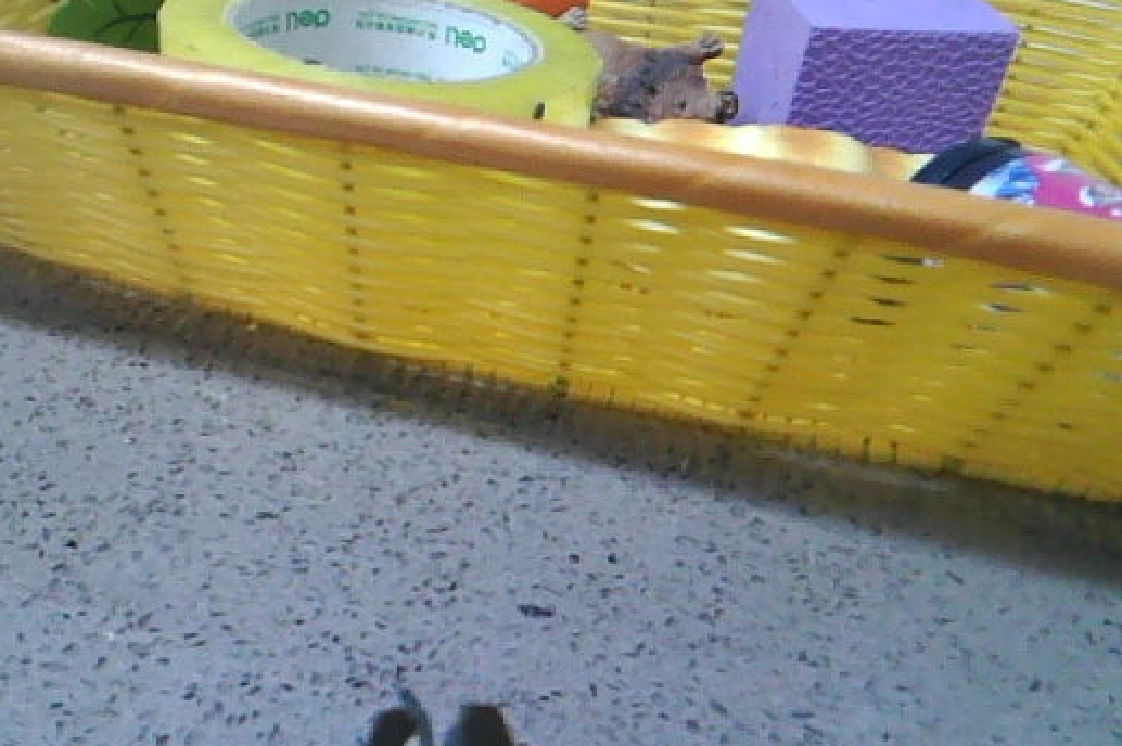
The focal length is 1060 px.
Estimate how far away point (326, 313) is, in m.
0.235
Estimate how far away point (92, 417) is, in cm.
22.1
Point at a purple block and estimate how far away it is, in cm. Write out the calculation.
Location: (875, 61)
Edges: (736, 73), (1005, 73)
Size in the image = 1005 - 736 = 269 px
Physical size ≈ 8.0 cm
Distance from the camera = focal length × physical size / size in the image = 1060 × 8.0 / 269 = 31.5 cm
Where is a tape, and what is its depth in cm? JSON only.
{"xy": [387, 42], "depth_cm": 31.2}
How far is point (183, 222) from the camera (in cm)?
22.2
